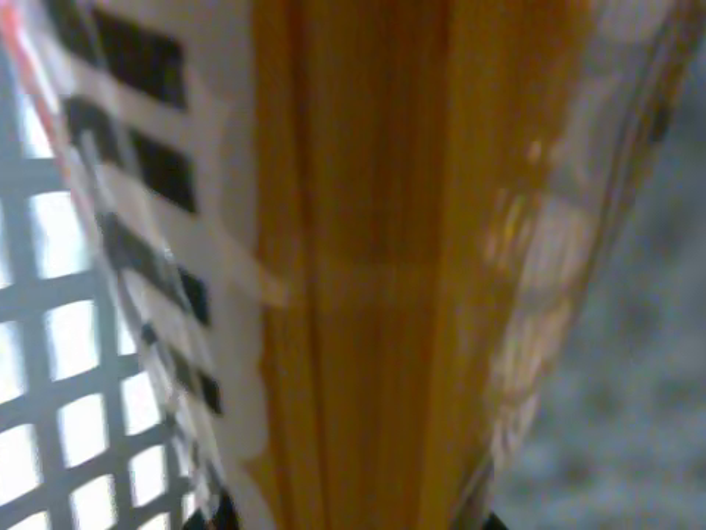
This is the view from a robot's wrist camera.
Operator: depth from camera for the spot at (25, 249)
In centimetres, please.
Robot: Close to 14.2 centimetres.
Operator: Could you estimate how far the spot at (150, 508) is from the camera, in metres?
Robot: Somewhere near 0.198 metres.
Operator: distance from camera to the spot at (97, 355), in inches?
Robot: The camera is 6.5 inches from the spot at (97, 355).
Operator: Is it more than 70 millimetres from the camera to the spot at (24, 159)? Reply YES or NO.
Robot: YES.
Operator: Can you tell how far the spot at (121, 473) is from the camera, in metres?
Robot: Close to 0.186 metres.
